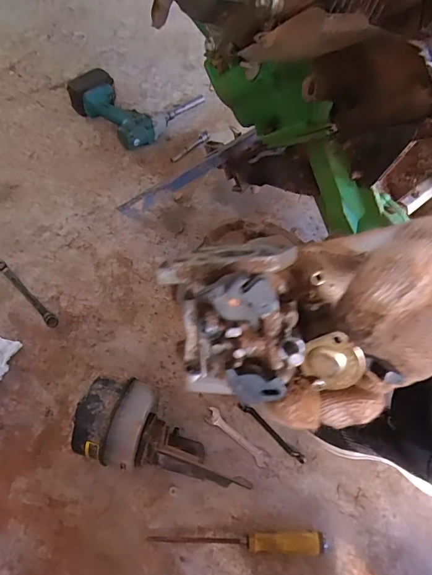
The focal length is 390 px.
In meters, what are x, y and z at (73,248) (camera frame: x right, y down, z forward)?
(-0.309, -0.085, 0.851)

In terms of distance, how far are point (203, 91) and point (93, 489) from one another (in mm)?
951

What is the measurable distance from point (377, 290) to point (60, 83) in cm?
122.0

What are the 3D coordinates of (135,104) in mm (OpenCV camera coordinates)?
(-222, -507, 1088)

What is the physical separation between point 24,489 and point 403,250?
0.69 metres

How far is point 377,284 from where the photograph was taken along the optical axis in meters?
0.15

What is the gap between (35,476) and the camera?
63.3cm

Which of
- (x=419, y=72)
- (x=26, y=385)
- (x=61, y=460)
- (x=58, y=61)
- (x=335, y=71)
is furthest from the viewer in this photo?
(x=58, y=61)

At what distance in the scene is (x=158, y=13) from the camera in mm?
640

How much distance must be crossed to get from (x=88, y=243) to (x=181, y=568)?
0.62 meters

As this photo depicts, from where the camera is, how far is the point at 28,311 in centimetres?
77.8

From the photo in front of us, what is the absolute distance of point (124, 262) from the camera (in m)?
0.84

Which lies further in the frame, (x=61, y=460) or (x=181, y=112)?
(x=181, y=112)

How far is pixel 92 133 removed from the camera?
100.8 centimetres

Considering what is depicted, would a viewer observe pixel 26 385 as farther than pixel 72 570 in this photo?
Yes

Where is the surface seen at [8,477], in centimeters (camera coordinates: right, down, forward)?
(-33.4, 30.6, 63.2)

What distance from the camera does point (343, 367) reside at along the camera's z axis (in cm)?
15.9

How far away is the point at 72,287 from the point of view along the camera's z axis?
806mm

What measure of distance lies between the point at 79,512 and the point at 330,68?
687 millimetres

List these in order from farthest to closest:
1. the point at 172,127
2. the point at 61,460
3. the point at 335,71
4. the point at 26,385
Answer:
1. the point at 172,127
2. the point at 26,385
3. the point at 61,460
4. the point at 335,71

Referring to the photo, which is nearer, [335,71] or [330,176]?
[335,71]

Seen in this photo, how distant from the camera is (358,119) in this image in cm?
39.1

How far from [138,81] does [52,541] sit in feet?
3.67
